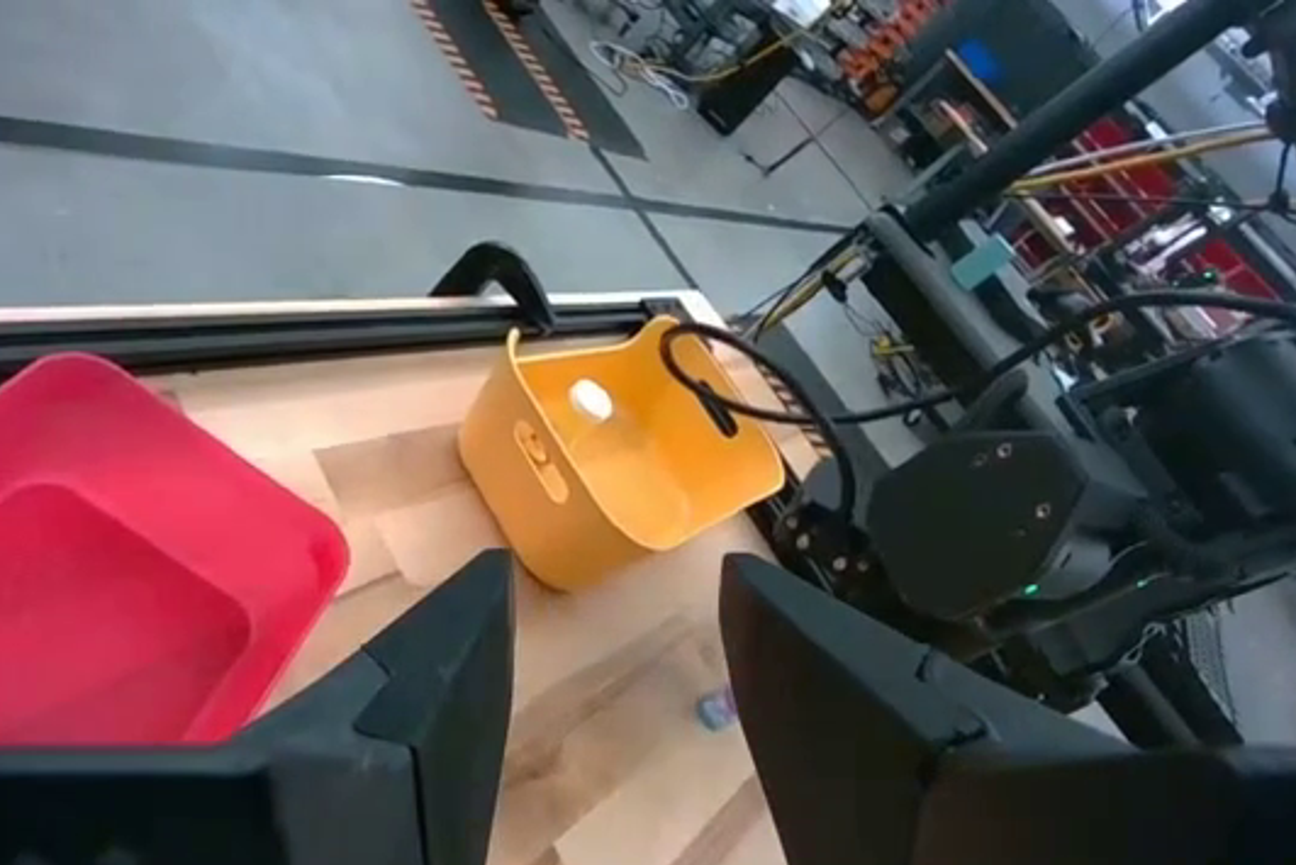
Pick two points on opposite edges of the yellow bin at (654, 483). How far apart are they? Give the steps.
True span: about 14.9 cm
Opposite edges: (561, 352), (669, 546)
Span in pixels = sqrt((669 - 561)^2 + (546 - 352)^2) = 222 px
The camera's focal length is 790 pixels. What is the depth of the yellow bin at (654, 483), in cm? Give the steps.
Distance from the camera = focal length * true span / span in pixels = 790 * 14.9 / 222 = 53.0 cm
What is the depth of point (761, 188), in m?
4.14
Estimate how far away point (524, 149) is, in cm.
269.7
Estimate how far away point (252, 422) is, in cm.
38.2
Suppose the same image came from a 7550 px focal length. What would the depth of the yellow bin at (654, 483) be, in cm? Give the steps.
Distance from the camera = focal length * true span / span in pixels = 7550 * 14.9 / 222 = 506.7 cm
